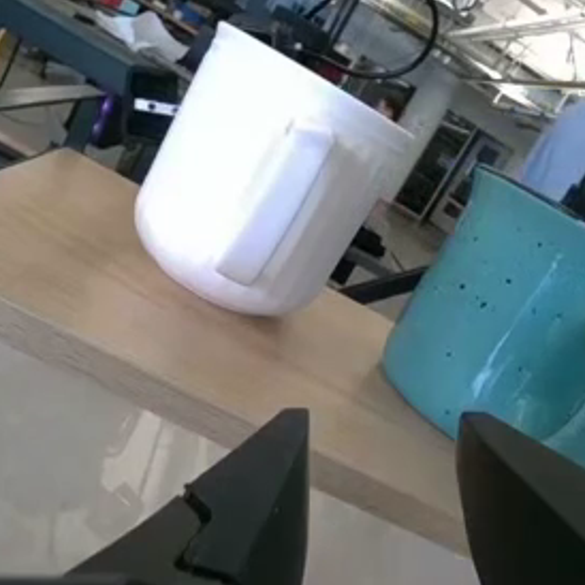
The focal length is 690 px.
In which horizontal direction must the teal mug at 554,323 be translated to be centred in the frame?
left

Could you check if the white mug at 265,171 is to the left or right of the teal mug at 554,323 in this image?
left

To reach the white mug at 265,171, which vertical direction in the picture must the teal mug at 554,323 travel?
up

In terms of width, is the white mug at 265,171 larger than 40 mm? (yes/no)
yes

